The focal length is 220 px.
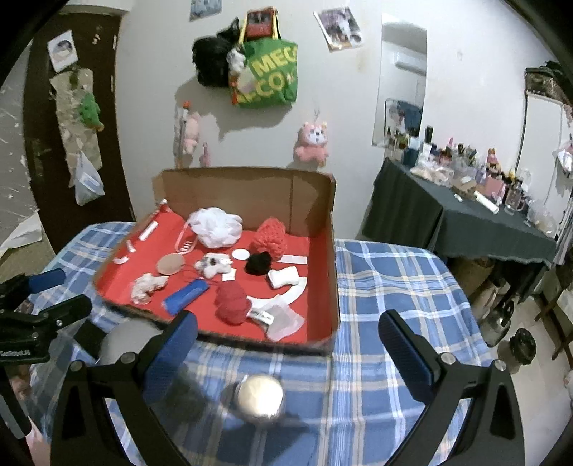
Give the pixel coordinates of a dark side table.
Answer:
(476,224)

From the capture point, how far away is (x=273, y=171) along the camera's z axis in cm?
37.9

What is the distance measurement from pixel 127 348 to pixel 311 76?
128.3cm

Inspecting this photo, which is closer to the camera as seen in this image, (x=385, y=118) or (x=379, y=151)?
(x=385, y=118)

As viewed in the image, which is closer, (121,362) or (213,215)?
(121,362)

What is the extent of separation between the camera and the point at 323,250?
15.04 inches

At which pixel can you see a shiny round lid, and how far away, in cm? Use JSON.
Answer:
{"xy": [260, 396], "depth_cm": 14.2}

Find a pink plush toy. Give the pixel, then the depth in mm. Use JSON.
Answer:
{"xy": [312, 142], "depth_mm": 1040}

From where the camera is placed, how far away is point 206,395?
19.5 cm

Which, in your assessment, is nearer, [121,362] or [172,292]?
[121,362]

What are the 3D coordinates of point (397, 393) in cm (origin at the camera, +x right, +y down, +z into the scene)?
(13.3, 17.4, 19.8)

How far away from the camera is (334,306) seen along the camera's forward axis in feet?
0.78

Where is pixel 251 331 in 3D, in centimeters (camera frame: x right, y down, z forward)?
(-4.6, 10.7, 26.9)

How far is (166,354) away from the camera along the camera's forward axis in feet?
0.23

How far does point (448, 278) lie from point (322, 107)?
3.481 feet

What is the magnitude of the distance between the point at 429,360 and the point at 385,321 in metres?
0.04

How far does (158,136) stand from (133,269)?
1264 mm

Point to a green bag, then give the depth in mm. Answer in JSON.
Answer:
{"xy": [269, 77], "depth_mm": 798}

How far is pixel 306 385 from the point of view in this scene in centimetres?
21.5

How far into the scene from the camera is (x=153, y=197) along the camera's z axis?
140.1cm

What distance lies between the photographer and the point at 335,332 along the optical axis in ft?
0.68
